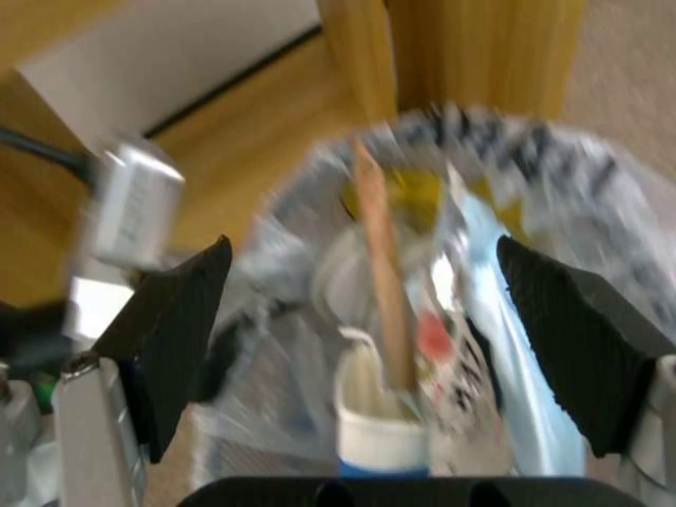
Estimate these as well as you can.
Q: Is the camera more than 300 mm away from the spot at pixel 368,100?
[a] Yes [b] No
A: [a]
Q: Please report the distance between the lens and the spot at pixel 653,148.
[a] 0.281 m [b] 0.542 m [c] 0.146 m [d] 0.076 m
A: [b]
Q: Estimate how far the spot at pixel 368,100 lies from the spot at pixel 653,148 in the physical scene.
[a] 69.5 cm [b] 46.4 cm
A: [b]
